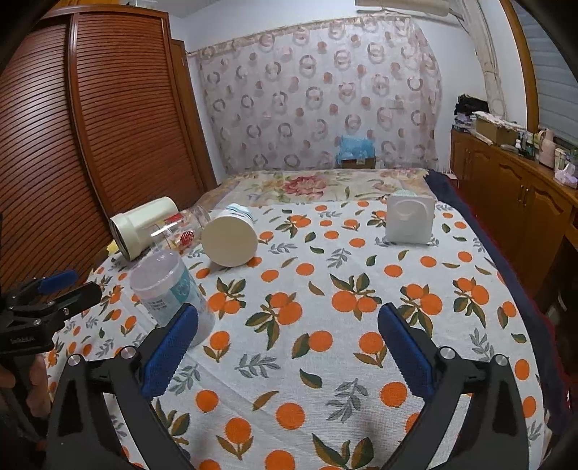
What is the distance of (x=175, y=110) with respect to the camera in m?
1.07

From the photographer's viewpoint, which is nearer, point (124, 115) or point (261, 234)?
point (261, 234)

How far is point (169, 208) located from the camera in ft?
1.28

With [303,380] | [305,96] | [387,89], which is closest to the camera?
[303,380]

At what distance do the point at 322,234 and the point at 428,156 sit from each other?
6.733 ft

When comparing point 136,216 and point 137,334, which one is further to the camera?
point 136,216

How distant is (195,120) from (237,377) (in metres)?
2.34

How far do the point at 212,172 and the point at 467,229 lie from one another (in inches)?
95.44

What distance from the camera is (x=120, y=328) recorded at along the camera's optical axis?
8.40 inches

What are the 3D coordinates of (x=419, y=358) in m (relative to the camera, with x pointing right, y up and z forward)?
(0.049, -0.043, 0.064)

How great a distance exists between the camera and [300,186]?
4.099ft

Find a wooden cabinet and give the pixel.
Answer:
(520, 195)

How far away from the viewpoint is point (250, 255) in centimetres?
27.9

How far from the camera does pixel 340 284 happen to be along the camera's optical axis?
0.746 ft

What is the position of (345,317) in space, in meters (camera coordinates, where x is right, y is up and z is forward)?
(0.052, -0.067, 0.192)

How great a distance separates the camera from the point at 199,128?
194.4 centimetres

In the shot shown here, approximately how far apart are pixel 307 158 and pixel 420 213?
201.8 cm

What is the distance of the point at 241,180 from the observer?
140.9 cm
